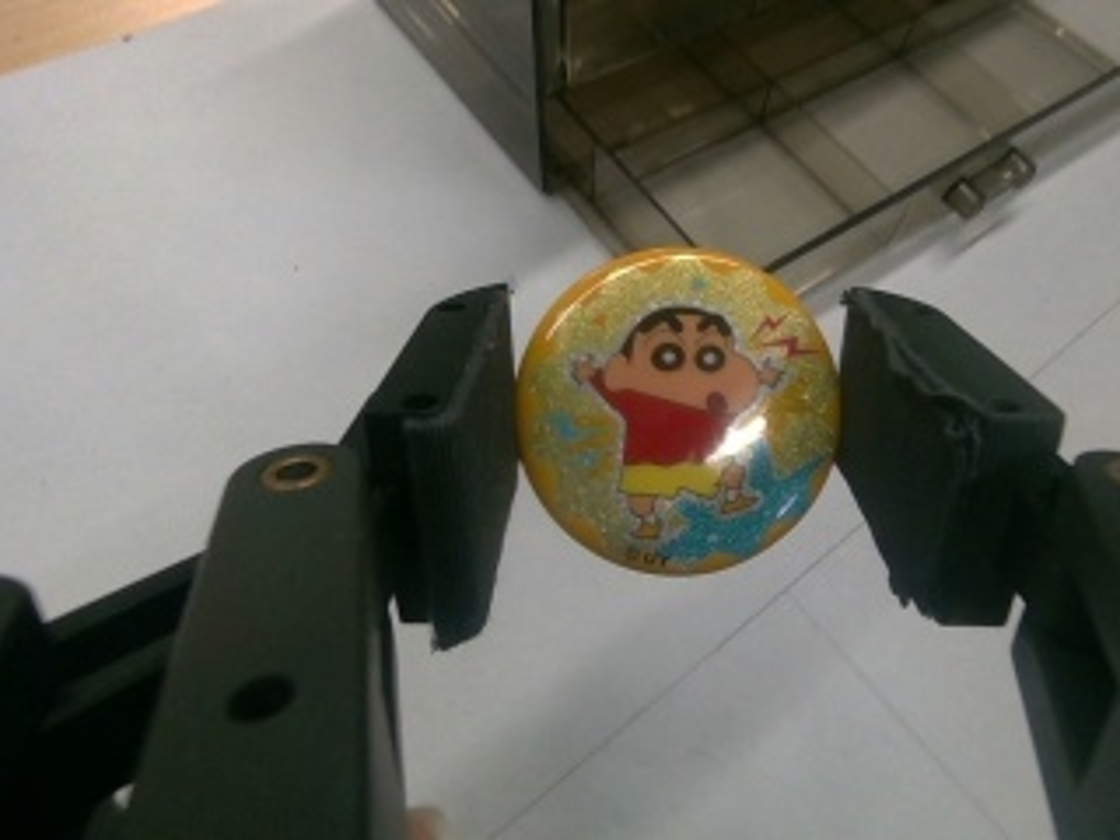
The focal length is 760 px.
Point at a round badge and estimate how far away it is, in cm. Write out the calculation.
Location: (673, 372)
Endpoints: (679, 250), (679, 572)
Apparent size = 572 - 250 = 322 px
Actual size ~ 4.5 cm
Distance from the camera = focal length * actual size / apparent size = 760 * 4.5 / 322 = 10.6 cm
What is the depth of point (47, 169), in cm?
24.2
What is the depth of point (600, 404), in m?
0.104
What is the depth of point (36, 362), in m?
0.207
